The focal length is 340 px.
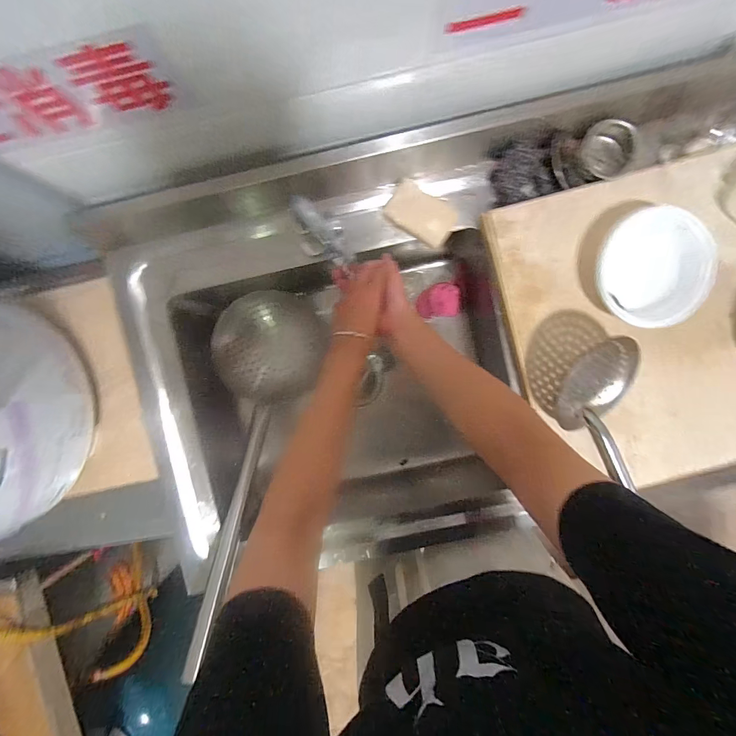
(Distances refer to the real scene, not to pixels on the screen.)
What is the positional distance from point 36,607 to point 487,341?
987mm

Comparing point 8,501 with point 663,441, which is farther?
point 663,441

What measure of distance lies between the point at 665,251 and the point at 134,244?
30.72 inches

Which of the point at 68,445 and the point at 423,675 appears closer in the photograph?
the point at 423,675

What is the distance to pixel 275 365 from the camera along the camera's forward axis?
71.5 cm

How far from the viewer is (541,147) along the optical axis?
18.94 inches

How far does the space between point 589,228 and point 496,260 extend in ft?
0.478

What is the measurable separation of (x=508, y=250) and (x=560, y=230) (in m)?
0.089

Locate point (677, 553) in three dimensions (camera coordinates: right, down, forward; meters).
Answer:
(0.223, 0.134, 0.248)

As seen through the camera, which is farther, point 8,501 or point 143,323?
point 143,323

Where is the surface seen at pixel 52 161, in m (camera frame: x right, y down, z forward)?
(-0.395, -0.258, 0.431)

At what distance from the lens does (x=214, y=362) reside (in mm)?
669

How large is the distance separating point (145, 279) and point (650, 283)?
30.01 inches

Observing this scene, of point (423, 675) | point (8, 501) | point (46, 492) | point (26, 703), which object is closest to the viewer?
point (423, 675)

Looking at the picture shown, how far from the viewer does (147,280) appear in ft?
1.789

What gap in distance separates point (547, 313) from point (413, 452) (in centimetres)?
36.9

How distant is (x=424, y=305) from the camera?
685mm

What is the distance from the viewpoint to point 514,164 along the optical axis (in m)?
0.501

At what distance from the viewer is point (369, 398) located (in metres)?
0.719

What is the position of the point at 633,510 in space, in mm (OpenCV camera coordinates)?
(213, 114, 277)

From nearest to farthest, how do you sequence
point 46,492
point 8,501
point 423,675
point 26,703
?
point 423,675 → point 8,501 → point 46,492 → point 26,703

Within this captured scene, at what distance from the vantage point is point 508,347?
0.519 metres

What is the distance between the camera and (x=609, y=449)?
496 mm
